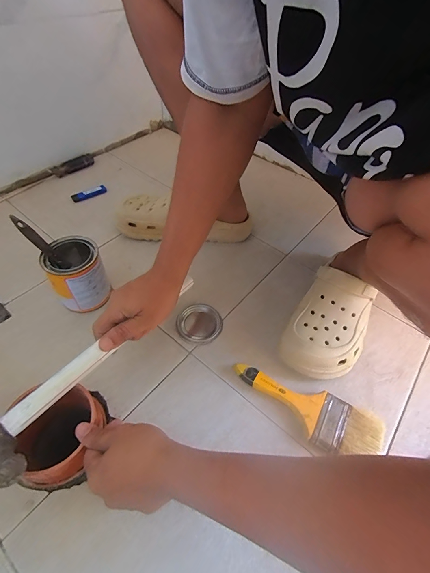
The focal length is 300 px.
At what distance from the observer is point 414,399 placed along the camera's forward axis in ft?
1.473

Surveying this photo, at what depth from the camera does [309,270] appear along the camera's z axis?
1.950 feet

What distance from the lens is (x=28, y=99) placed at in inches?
24.56

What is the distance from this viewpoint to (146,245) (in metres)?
0.628

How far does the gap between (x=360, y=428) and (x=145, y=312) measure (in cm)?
32.5

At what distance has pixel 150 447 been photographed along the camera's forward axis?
287 mm

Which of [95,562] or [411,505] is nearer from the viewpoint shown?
[411,505]

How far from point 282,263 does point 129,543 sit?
492 millimetres

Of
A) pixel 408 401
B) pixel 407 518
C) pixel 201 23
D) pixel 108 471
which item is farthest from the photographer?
pixel 408 401

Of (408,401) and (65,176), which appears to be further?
(65,176)

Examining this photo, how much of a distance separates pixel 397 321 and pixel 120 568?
1.750 feet

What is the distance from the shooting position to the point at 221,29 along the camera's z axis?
9.93 inches

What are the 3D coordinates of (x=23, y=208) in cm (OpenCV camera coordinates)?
(-42.7, -17.4, 67.0)

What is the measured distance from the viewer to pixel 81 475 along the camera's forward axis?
0.365m

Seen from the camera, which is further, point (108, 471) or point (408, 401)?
point (408, 401)

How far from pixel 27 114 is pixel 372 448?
0.871 metres

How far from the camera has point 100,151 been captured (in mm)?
814

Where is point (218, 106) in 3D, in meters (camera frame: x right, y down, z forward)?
(0.004, -0.206, 0.340)

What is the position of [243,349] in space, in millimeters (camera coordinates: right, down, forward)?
(45, 102, 483)

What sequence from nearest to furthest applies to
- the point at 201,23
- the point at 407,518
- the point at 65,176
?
the point at 407,518
the point at 201,23
the point at 65,176

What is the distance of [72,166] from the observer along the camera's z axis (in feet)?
2.481

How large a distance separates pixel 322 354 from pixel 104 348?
0.983 feet

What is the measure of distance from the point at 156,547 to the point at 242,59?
1.653ft
